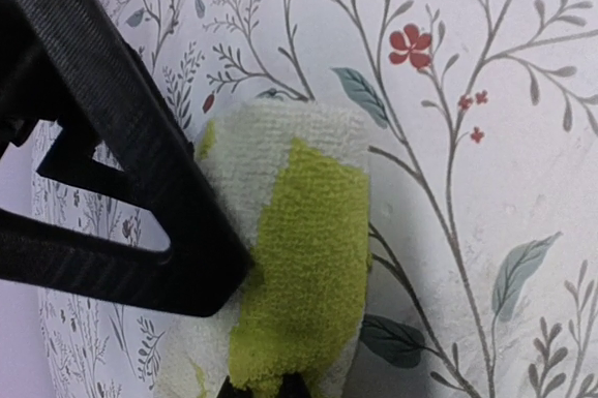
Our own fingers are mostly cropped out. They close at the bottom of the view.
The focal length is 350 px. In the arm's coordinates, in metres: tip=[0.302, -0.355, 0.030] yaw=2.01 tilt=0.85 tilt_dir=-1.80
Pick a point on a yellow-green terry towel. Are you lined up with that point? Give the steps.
Yellow-green terry towel: pixel (283, 165)
Going straight down, the gripper lands at: (317, 356)
Error right in the picture ≈ 0.009 m (measured parallel to the ground, though from here the point appears left of the landing spot)
Error up in the picture ≈ 0.062 m
Picture right, in the arm's axes = (cos(yaw), sin(yaw)) = (cos(2.01), sin(2.01)) = (-0.425, 0.905)
Picture up, in the arm's axes = (-sin(yaw), cos(yaw)) = (-0.905, -0.425)
Move = error right × picture right + error up × picture up = 0.009 × (-0.425, 0.905) + 0.062 × (-0.905, -0.425) = (-0.060, -0.018) m
Goal = tip + move = (0.302, -0.355) + (-0.060, -0.018) = (0.242, -0.373) m
Length of the move = √((-0.060)² + (-0.018)²) = 0.063 m
Lined up (within 0.02 m)? 0.063 ≥ 0.02, so no
